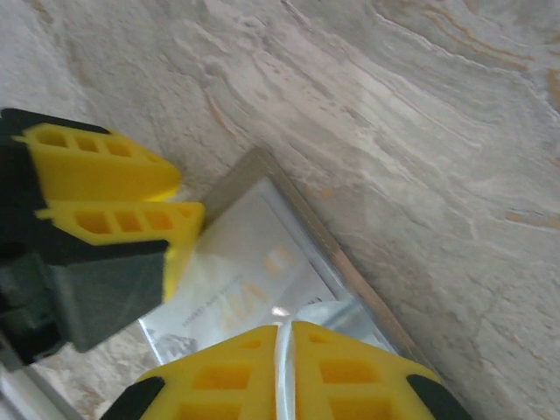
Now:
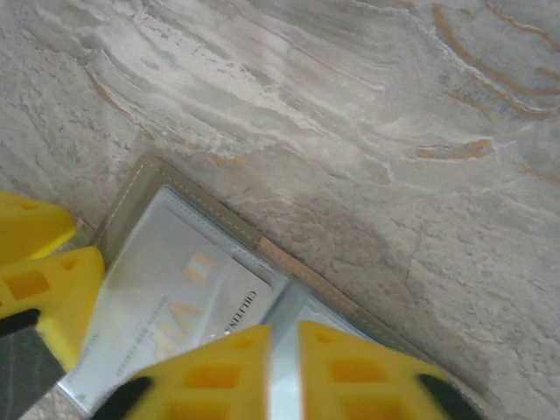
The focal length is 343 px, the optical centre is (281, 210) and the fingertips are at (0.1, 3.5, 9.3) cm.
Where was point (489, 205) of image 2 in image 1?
out of view
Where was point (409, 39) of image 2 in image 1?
[515, 102]
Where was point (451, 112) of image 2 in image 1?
[550, 179]
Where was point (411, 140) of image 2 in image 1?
[501, 201]
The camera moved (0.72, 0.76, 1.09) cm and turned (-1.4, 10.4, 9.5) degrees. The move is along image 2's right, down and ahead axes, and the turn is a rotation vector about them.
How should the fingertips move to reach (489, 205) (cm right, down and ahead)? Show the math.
Match in image 1: out of view, so can't triangulate
Depth ≈ 11.6 cm
Right of the camera = (x − centre x) × depth / focal length = (489 − 281) × 11.6 / 343 = 7.0 cm
Down from the camera = (y − centre y) × depth / focal length = (205 − 210) × 11.6 / 343 = -0.2 cm
Offset = (right, down, depth) − fingertips = (7.0, -0.2, 11.6) − (0.1, 3.5, 9.3) = (6.9, -3.7, 2.3) cm
Is that point where the fingertips would close? no
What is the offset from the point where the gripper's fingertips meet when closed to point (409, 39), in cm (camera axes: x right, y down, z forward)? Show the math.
Match in image 1: (515, 102)
Lens distortion: small
With the camera's turn undone = (515, 102) rotated by (1.4, -10.4, -9.5) degrees = (416, 74)
Disparity in y = 74 − 39 = 35 px
Pixels from centre = 74 − 210 = -136 px
Depth = (focal length × move down − pixels from centre × move ahead) / disparity = (343 × 0.76 − (-136) × 1.09) / 35 = (260.68 − (-148.24)) / 35 = 408.92 / 35 = 11.7 cm
Right of the camera = (x − centre x) × depth / focal length = (409 − 281) × 11.7 / 343 = 4.4 cm
Down from the camera = (y − centre y) × depth / focal length = (39 − 210) × 11.7 / 343 = -5.8 cm
Offset = (right, down, depth) − fingertips = (4.4, -5.8, 11.7) − (0.1, 3.5, 9.3) = (4.3, -9.3, 2.4) cm
Is that point where the fingertips would close? no
